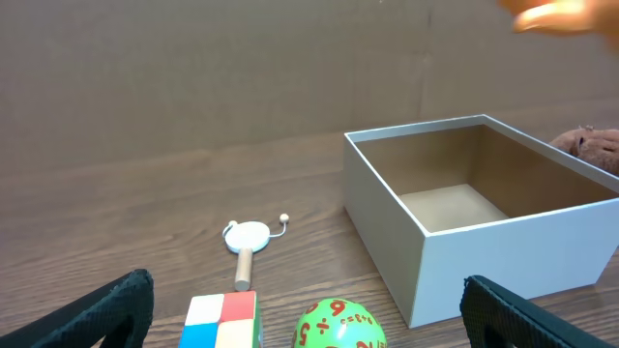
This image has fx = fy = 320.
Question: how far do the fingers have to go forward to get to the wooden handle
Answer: ~18.9 centimeters

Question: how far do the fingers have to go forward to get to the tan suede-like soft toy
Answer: ~24.1 centimeters

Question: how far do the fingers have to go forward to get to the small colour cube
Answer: ~8.4 centimeters

